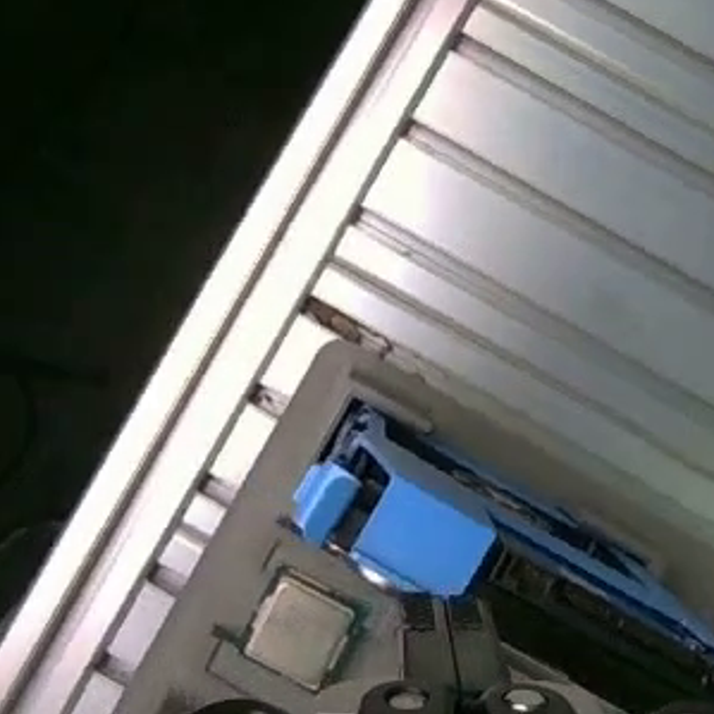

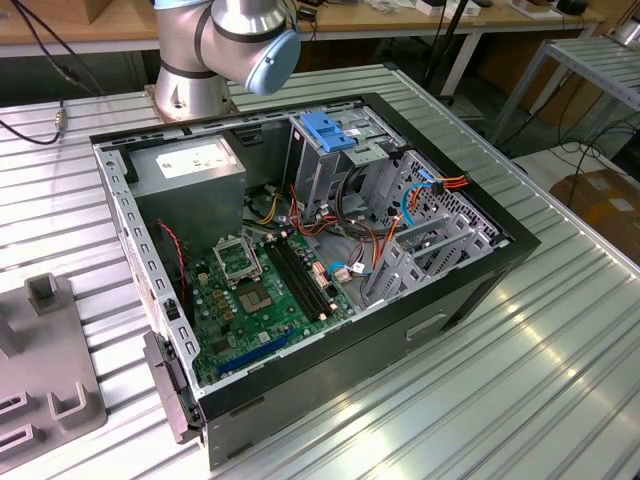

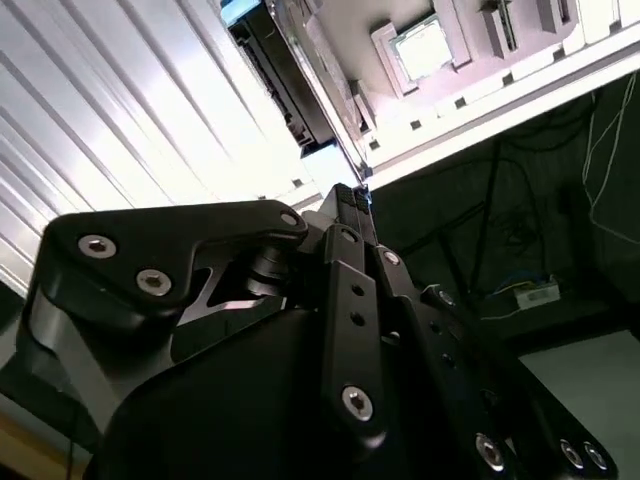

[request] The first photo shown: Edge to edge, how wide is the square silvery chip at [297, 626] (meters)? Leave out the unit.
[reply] 0.033
